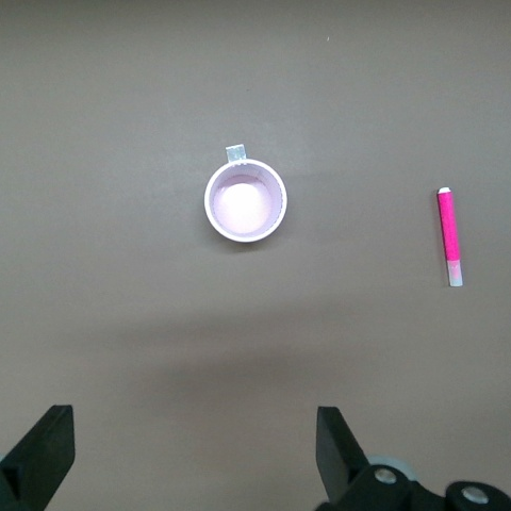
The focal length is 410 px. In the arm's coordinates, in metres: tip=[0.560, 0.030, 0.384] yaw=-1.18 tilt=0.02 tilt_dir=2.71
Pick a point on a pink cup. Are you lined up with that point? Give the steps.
Pink cup: pixel (246, 201)
Going straight down, the gripper lands at: (220, 276)
Gap right in the picture ≈ 0.036 m
Gap up in the picture ≈ 0.099 m
Picture right, in the arm's axes = (cos(yaw), sin(yaw)) = (cos(-1.18), sin(-1.18)) = (0.381, -0.925)
Picture up, in the arm's axes = (-sin(yaw), cos(yaw)) = (0.925, 0.381)
Move = gap right * picture right + gap up * picture up = 0.036 * (0.381, -0.925) + 0.099 * (0.925, 0.381) = (0.105, 0.004) m
New position = tip + move = (0.560, 0.030) + (0.105, 0.004) = (0.665, 0.034) m
Length of the move = sqrt(0.105^2 + 0.004^2) = 0.105 m
Lined up (within 0.02 m)? 0.105 >= 0.02, so no
